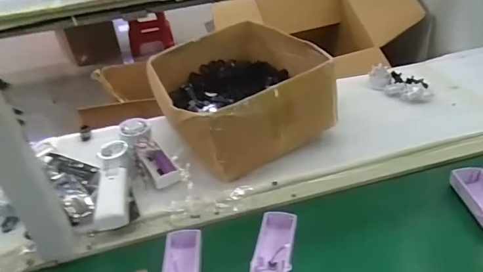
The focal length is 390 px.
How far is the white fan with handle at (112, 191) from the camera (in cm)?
61.8
